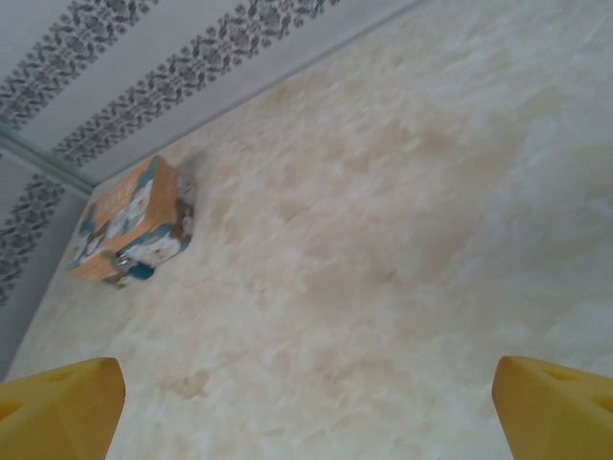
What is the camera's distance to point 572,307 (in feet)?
0.712

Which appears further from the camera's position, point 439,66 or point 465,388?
point 439,66

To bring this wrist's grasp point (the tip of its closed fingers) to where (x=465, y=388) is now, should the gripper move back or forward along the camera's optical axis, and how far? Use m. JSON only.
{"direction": "forward", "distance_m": 0.136}

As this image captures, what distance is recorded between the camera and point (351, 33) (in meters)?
0.522

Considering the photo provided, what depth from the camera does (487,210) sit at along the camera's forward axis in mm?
276

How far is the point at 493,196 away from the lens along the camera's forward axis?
0.277m

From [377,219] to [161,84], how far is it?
0.507m

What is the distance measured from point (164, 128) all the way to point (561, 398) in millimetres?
774

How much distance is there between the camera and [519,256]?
0.811 feet

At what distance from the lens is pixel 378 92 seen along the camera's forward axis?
414 millimetres

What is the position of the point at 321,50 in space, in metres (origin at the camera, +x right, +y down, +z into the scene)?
(0.021, -0.268, 0.547)

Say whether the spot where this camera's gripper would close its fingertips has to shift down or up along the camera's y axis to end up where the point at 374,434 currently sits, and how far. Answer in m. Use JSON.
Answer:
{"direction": "down", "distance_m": 0.098}

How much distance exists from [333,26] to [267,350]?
0.442m

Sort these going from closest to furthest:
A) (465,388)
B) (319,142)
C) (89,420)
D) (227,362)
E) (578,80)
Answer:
(89,420) → (465,388) → (578,80) → (227,362) → (319,142)

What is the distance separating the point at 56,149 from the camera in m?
0.823

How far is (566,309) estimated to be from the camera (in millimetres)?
218

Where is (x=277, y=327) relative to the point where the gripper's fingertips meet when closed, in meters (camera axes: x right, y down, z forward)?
(-0.027, 0.049, 0.248)

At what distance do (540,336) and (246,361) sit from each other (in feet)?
0.773

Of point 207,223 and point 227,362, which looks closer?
point 227,362

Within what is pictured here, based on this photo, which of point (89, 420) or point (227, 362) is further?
point (227, 362)

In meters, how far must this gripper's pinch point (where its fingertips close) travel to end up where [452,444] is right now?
0.176

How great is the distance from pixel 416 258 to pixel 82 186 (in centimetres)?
87.1

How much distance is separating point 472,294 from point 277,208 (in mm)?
234

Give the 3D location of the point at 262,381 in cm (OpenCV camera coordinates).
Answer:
(-3.8, 12.7, 32.2)

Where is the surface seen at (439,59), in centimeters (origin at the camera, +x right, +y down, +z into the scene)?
(13.5, -17.8, 38.2)

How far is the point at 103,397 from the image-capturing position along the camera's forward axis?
8.5cm

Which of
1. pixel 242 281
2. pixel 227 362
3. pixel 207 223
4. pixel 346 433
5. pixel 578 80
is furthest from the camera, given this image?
pixel 207 223
